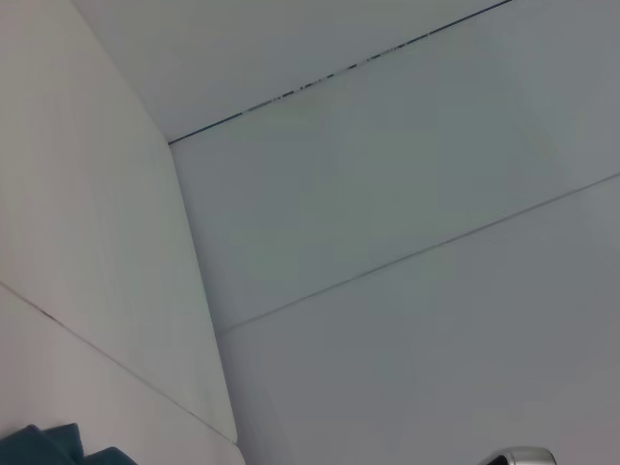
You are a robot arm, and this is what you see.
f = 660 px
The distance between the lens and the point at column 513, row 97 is 1.06 meters.
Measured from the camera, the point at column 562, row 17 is 1.09 meters away.
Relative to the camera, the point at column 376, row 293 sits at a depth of 0.97 meters.
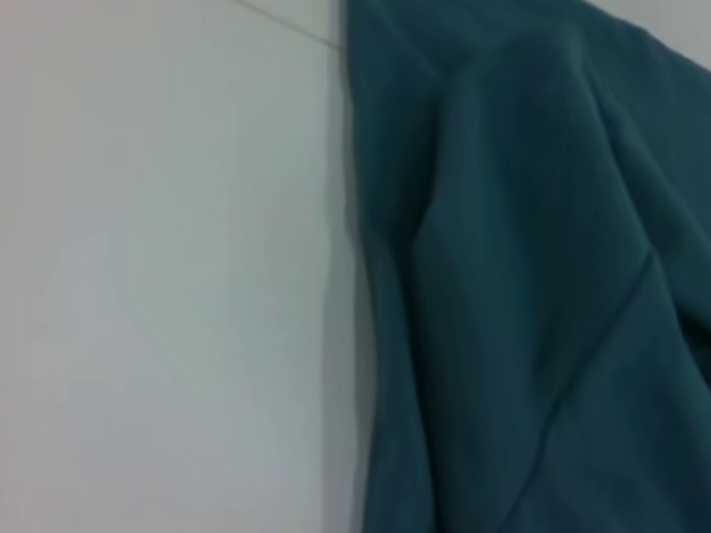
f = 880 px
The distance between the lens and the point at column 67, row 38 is 0.26 meters.
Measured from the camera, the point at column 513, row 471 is 0.25 meters away.
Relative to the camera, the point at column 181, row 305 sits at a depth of 0.23 meters.
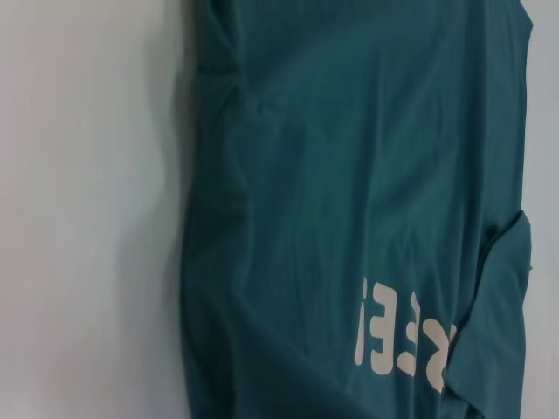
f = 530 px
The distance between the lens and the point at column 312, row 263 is 0.28 meters.
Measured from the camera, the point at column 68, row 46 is 0.19 meters away.
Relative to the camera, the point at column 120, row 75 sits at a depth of 0.20 meters.
